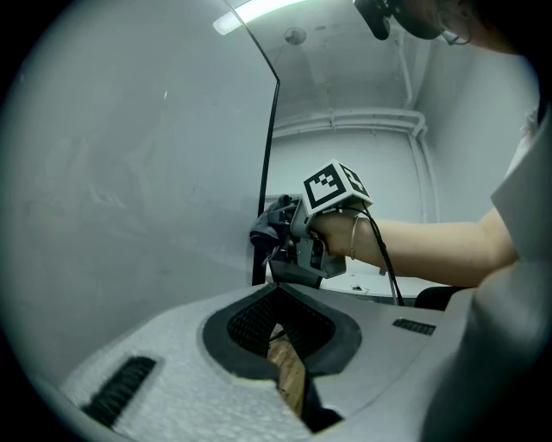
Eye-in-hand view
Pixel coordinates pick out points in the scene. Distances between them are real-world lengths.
| straight-line distance pixel (352, 239) to pixel (256, 148) | 278 mm |
| closest to lens, pixel (256, 148) or pixel (212, 112) | pixel (212, 112) |
| pixel (269, 189) to pixel (212, 112) straight line | 2066 mm |
